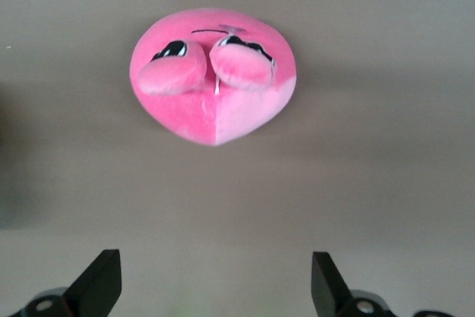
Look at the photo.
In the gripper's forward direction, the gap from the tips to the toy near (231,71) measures 10.6 cm.
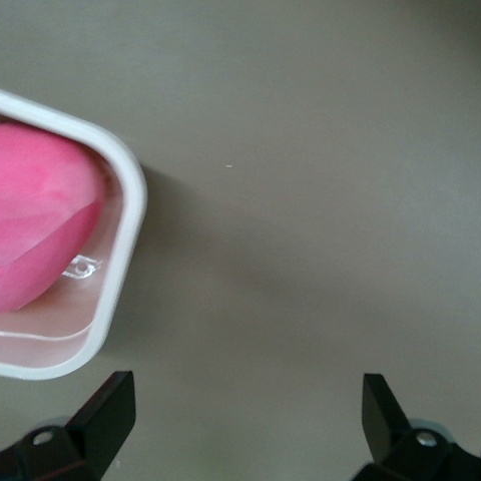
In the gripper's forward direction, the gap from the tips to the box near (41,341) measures 25.2 cm.
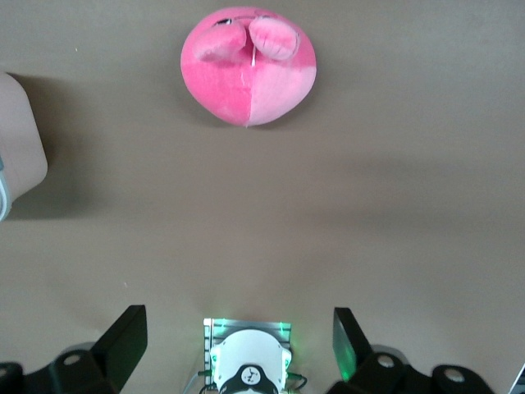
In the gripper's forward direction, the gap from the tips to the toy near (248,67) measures 23.9 cm.
